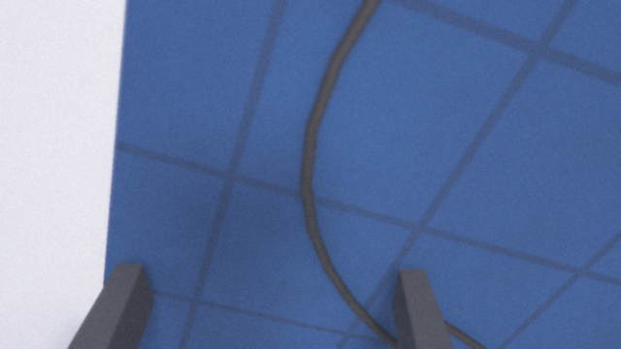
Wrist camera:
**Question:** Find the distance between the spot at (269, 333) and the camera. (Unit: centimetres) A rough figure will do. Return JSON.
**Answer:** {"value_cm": 15}

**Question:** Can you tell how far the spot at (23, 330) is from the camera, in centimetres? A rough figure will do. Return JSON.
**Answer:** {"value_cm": 15}

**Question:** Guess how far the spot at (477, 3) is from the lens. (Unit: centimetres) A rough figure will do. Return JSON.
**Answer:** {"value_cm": 8}

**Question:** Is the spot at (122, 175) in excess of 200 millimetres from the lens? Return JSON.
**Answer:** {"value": false}

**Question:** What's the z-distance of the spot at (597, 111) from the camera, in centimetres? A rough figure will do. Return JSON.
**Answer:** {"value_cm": 10}

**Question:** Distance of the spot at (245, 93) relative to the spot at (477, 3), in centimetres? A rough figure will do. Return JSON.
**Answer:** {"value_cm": 5}

